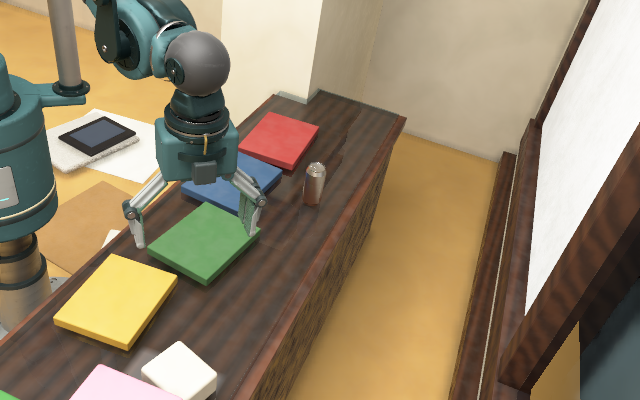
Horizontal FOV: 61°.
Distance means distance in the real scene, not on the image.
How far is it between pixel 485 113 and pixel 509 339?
2.260 metres

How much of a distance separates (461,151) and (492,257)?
3.448 feet

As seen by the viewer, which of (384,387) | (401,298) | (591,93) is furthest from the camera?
(401,298)

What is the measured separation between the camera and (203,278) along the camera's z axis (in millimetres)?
1326

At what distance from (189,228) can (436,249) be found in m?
1.452

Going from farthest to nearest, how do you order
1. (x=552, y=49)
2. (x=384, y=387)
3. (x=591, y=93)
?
(x=552, y=49) → (x=384, y=387) → (x=591, y=93)

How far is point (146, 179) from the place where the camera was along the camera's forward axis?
8.694 feet

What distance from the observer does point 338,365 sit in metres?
1.985

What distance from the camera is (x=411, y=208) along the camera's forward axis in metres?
2.805

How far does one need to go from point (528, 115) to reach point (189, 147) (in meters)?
2.725

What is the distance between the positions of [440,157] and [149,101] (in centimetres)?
176.8

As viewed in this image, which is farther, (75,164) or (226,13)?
(75,164)

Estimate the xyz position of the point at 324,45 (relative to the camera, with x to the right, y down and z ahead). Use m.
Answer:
(0.018, -0.614, 2.160)

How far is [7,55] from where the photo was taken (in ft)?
11.190

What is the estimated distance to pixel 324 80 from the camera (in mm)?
2338

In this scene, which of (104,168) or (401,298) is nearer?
(401,298)

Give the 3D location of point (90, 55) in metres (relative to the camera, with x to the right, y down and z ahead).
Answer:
(-1.513, -0.953, 3.582)

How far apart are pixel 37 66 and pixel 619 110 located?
11.042 feet

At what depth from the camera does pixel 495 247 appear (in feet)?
8.258

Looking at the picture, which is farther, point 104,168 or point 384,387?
point 104,168

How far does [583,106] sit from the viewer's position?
1.308 m

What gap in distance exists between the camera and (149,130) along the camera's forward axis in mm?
2988

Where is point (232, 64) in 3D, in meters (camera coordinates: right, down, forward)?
(-0.359, -0.556, 2.229)
